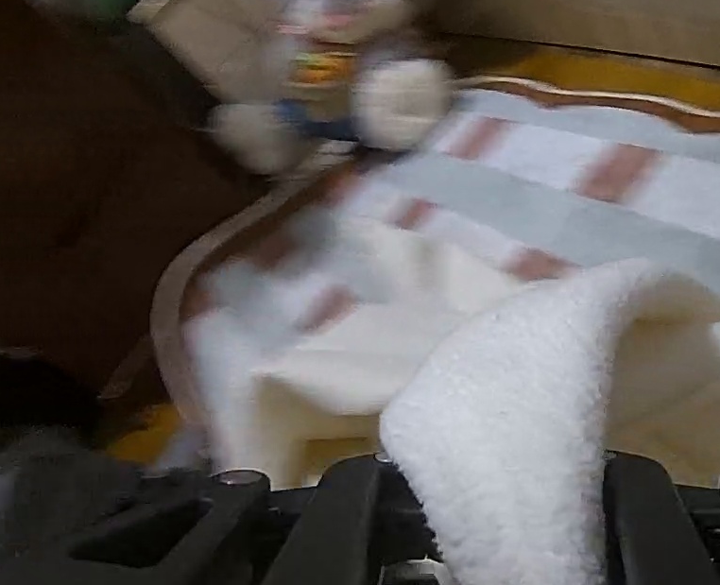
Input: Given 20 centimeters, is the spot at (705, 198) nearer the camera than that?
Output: no
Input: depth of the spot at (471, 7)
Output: approximately 91.7 centimeters
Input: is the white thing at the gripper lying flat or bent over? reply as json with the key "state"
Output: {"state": "bent over"}
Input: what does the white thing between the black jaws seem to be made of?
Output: soft, fluffy fabric
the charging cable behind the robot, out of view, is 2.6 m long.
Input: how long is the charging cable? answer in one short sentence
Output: the charging cable is 2.6 m long.
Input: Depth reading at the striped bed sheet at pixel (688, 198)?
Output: approximately 49.0 centimeters
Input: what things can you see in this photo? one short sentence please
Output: there's a fluffy white cloth at a black gripper, a patterned blue, white and reddish-brown sheet, and some blurry items behind.
